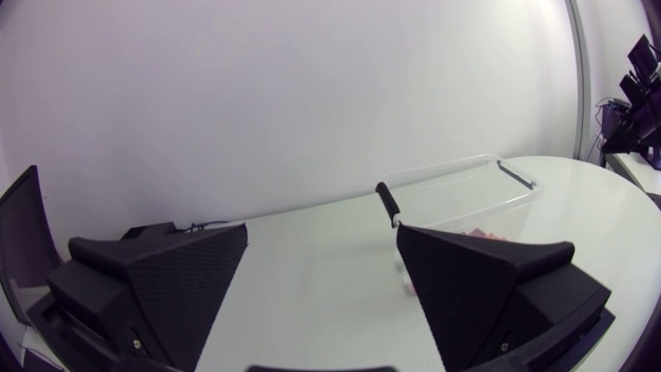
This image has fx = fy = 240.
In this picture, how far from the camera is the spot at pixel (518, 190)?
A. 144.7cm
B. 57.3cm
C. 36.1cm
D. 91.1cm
C
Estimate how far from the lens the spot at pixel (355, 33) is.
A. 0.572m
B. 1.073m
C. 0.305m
A
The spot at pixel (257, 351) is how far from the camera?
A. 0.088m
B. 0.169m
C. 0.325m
C
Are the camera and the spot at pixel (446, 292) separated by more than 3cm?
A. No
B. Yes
B
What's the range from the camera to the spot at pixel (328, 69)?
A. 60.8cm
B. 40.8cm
A
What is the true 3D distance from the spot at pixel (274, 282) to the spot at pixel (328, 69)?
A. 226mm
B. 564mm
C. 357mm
B
